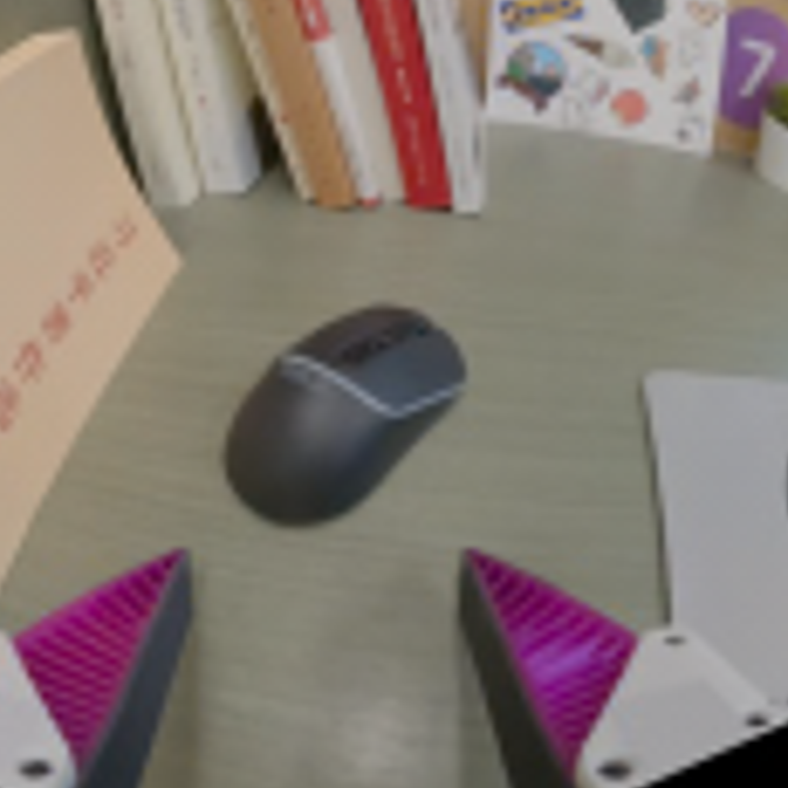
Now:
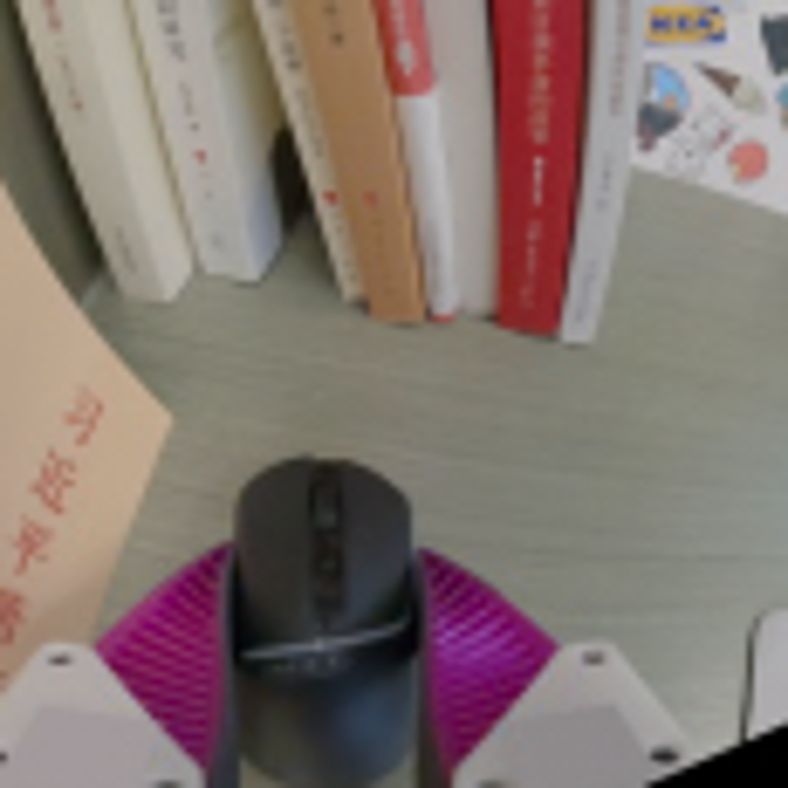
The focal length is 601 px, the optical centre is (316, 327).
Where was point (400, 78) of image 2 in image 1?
[310, 31]
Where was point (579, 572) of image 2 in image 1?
[468, 331]
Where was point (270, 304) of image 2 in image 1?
[252, 205]
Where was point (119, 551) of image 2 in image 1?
[139, 331]
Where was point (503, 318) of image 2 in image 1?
[412, 200]
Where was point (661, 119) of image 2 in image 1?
[547, 84]
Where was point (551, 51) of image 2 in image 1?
[390, 1]
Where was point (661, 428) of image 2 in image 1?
[538, 258]
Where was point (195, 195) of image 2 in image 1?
[199, 129]
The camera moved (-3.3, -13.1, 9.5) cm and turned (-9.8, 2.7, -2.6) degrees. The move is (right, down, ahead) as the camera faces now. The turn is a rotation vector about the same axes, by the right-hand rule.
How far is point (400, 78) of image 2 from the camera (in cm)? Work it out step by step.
In image 1: (310, 31)
Lens distortion: too large to triangulate
Depth by eye ≈ 16.8 cm
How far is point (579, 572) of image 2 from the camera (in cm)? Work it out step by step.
In image 1: (468, 331)
Lens distortion: too large to triangulate
Depth by eye ≈ 18.8 cm
